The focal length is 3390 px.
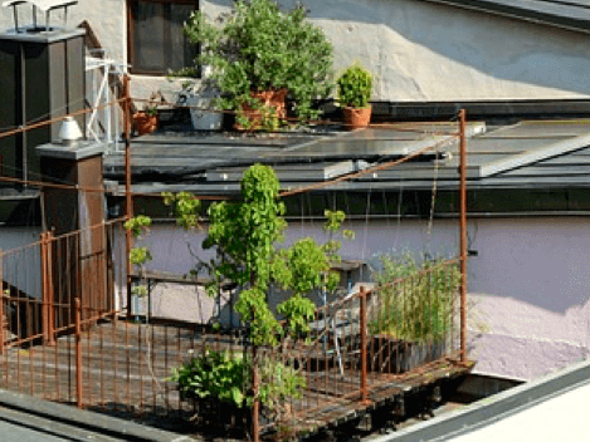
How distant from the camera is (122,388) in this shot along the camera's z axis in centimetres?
2738

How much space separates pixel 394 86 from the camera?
3375 centimetres

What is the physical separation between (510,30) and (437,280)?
18.5ft

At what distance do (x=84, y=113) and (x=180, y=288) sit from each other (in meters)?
2.89

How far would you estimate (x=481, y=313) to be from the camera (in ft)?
92.6

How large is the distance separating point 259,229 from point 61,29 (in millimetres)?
6902

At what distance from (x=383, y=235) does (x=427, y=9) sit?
4853 mm

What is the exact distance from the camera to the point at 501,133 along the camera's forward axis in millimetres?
31755

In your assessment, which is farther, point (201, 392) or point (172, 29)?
point (172, 29)

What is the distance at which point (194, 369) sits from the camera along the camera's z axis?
25828 millimetres

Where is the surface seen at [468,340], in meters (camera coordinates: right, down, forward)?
(1.43, 0.99, 28.17)

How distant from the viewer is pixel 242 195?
89.1 ft

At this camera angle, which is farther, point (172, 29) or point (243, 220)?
point (172, 29)

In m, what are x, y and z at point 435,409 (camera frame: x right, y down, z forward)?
(1.15, 1.55, 27.87)

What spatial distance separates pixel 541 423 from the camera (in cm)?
2638

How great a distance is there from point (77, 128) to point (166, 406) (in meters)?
3.65

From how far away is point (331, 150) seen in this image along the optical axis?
1240 inches

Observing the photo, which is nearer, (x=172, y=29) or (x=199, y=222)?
(x=199, y=222)

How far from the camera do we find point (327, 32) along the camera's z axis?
33989 mm

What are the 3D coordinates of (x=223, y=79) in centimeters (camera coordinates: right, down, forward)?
(-71, -140, 3357)

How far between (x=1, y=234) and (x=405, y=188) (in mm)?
4068
